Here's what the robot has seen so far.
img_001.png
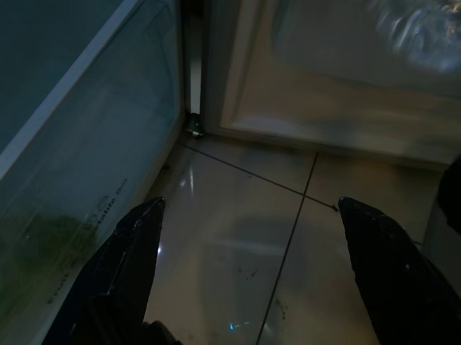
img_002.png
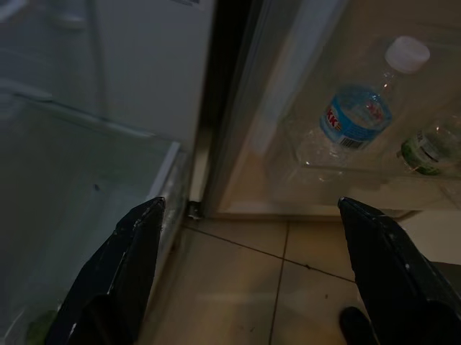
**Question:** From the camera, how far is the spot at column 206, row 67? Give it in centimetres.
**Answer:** 31 cm

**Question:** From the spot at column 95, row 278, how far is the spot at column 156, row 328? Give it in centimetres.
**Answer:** 59 cm

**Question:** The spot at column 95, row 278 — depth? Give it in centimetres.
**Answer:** 7 cm

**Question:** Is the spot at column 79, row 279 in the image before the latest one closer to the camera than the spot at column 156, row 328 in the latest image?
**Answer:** Yes

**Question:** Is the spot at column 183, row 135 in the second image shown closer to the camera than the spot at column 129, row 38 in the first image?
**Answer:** No

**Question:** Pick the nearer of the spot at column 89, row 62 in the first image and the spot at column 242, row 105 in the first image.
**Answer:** The spot at column 89, row 62 in the first image

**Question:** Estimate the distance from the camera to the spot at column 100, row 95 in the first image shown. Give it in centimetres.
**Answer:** 25 cm

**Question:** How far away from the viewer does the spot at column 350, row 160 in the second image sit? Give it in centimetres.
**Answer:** 31 cm

